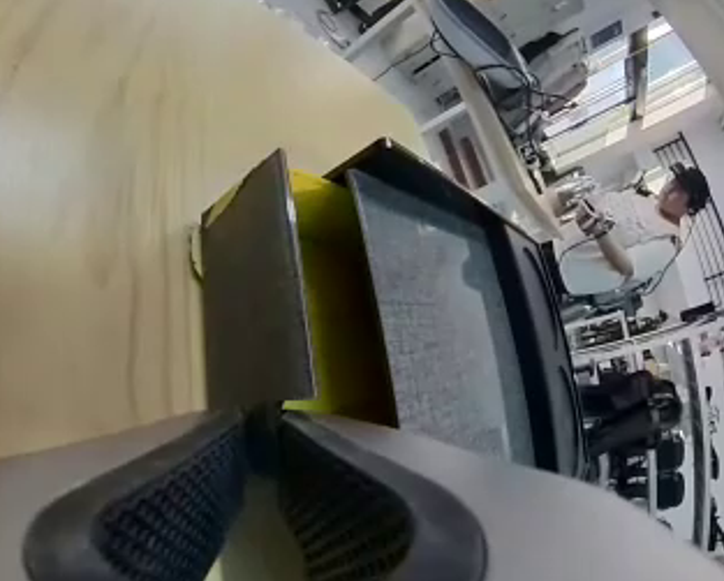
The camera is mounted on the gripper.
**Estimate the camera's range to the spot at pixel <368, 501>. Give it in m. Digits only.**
0.081

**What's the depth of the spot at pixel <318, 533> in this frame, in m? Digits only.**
0.094

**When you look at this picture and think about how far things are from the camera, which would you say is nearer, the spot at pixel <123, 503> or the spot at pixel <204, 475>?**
spot at pixel <123, 503>

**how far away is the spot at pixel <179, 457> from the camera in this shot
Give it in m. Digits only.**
0.079

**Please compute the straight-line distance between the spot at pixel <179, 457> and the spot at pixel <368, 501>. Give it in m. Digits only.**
0.048

